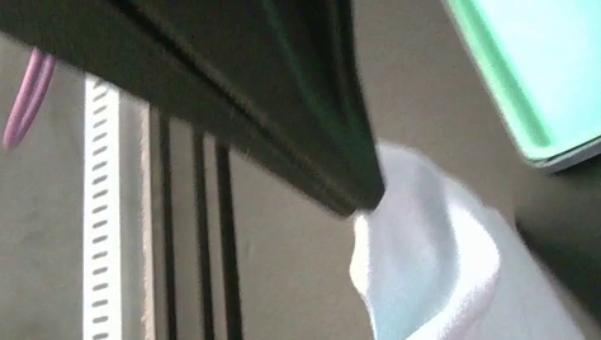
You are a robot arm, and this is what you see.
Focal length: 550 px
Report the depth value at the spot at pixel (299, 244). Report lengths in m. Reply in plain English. Measured from the camera, the spot at pixel (299, 244) is 0.285 metres away.
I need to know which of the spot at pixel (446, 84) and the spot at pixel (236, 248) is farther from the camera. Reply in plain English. Between the spot at pixel (446, 84) and the spot at pixel (236, 248), the more distant from the lens is the spot at pixel (236, 248).
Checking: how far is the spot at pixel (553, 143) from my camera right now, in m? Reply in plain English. The camera is separated from the spot at pixel (553, 143) by 0.221 metres.
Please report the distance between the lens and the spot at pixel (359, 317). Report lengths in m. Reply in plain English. Along the camera's viewing axis, the spot at pixel (359, 317) is 0.255 metres out.
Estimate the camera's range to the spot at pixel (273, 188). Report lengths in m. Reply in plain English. The depth at the spot at pixel (273, 188) is 0.304 metres.
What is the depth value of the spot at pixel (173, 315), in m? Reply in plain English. Along the camera's viewing axis, the spot at pixel (173, 315) is 0.327 metres out.
